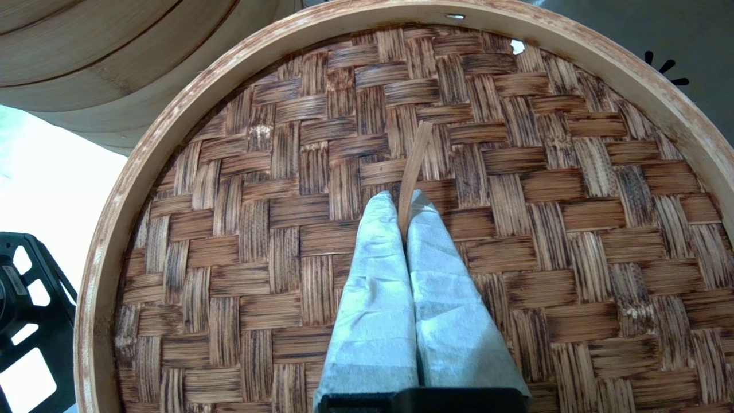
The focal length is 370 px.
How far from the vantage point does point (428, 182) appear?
0.156m

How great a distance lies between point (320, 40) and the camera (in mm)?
184

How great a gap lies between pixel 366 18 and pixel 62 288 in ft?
1.552

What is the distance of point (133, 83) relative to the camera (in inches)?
11.32

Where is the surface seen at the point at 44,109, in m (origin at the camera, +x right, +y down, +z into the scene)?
(-0.257, -0.078, 0.295)

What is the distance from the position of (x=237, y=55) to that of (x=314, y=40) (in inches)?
1.50

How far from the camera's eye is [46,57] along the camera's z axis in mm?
247

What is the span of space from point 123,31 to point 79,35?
25 mm

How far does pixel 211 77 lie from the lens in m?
0.179

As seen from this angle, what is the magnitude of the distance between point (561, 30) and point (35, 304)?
0.569 meters

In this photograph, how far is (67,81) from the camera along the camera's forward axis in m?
0.267

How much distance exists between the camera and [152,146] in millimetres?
176

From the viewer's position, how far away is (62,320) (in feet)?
1.359

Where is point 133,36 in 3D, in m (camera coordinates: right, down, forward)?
(-0.164, -0.121, 0.260)

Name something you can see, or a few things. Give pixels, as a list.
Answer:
- thin bamboo strip handle (416, 149)
